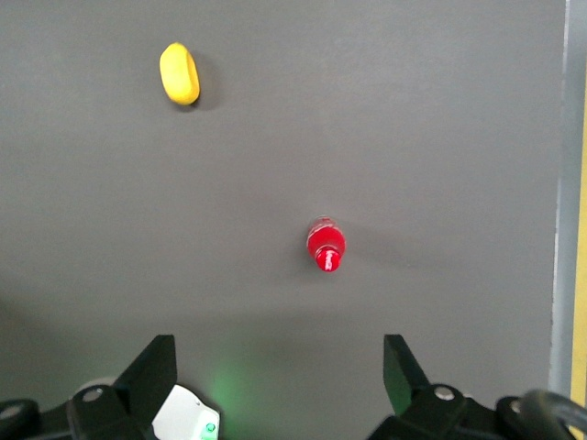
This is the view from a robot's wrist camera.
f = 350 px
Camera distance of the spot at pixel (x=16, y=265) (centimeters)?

about 60.1 cm

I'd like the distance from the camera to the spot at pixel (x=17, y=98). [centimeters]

about 55.9 cm

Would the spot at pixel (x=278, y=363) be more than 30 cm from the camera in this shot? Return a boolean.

true

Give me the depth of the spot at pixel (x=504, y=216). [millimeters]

about 574 mm

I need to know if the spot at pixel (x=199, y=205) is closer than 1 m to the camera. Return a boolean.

true

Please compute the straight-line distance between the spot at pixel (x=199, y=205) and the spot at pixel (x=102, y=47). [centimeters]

about 28.7 cm

